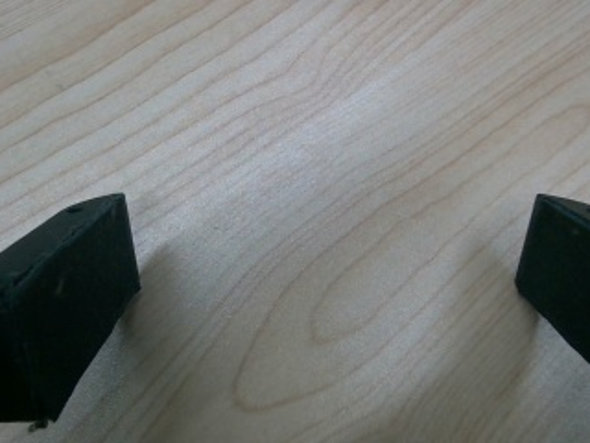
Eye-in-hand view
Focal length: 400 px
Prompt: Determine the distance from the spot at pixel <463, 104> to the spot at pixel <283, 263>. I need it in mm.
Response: 71 mm

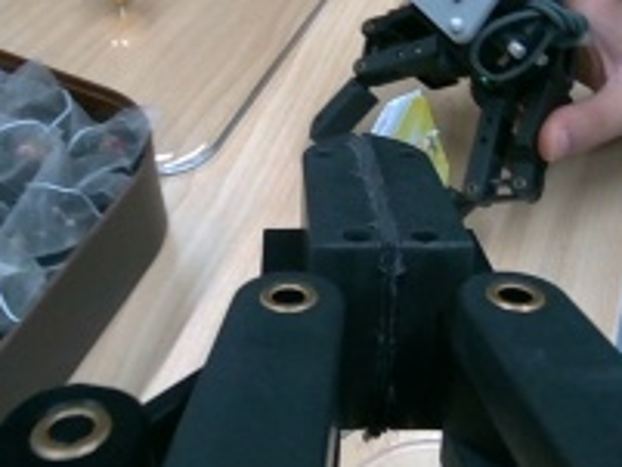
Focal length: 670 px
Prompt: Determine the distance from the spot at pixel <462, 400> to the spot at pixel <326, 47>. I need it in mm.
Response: 382 mm

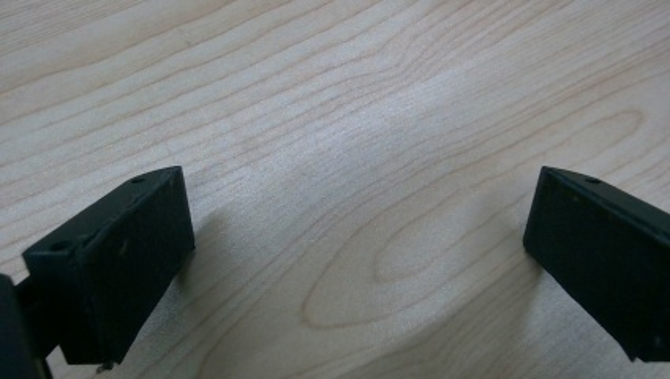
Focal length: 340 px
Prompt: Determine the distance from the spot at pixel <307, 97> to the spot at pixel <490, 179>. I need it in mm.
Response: 64 mm

